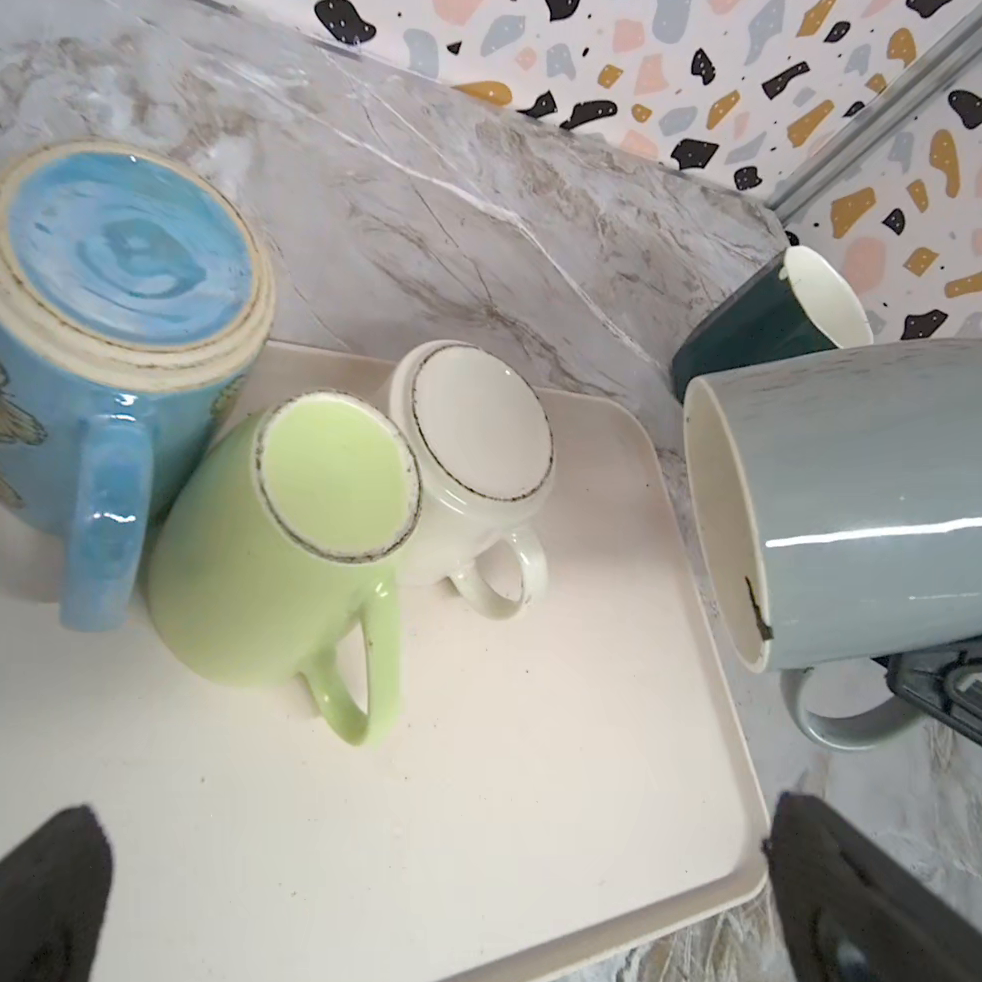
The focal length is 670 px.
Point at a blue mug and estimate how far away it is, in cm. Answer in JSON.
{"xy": [117, 291], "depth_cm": 18.2}
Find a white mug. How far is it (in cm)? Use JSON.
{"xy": [464, 408], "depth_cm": 27.6}
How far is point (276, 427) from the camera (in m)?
0.203
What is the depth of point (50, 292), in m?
0.173
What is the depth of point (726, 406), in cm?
17.3
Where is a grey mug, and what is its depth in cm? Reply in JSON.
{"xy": [930, 487], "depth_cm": 15.4}
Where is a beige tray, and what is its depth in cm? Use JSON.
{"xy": [344, 887], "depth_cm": 25.4}
